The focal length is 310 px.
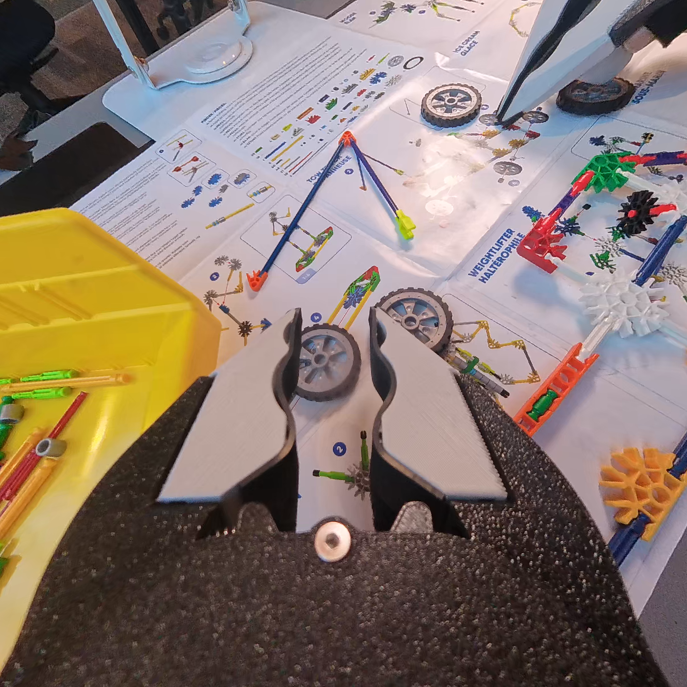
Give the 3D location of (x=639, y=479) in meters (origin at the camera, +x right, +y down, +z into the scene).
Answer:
(0.126, 0.058, 0.132)

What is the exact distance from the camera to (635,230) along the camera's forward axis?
0.577 feet

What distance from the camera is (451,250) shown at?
0.198 meters

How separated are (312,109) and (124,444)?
0.984 ft

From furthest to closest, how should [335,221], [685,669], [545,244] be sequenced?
[335,221] > [545,244] > [685,669]

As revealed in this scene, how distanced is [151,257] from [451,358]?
0.726 feet

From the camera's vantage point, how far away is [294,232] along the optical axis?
0.221 m

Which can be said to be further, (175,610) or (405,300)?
(405,300)

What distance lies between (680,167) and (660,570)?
0.231 meters

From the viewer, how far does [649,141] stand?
0.683 feet

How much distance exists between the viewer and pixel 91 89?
1.856 m

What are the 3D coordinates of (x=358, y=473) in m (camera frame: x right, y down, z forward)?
(0.007, 0.064, 0.150)

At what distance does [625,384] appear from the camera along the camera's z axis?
0.151 meters

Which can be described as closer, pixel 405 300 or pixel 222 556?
pixel 222 556

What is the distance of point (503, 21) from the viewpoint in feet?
0.942

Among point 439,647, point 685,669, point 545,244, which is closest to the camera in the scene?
point 439,647

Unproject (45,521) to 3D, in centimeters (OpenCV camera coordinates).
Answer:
(-15.5, 9.3, 16.0)

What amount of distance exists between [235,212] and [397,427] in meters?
0.222

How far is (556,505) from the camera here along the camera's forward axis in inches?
2.44

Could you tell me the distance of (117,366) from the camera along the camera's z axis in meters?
0.190

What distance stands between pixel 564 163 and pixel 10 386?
0.388 meters

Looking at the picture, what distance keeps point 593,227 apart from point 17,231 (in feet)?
0.912
